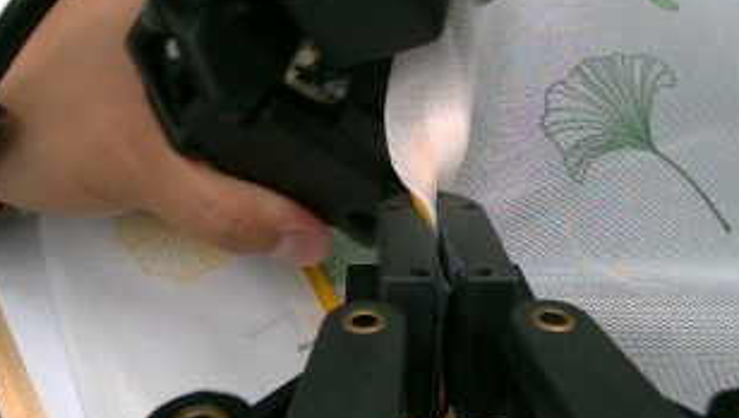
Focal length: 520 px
Q1. Estimate depth: the spot at (298, 164).
A1. 12.8 centimeters

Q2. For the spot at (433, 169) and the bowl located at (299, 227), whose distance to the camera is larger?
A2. Can't see any bowl

Q3. cloth visible? (yes/no)
A3. Yes

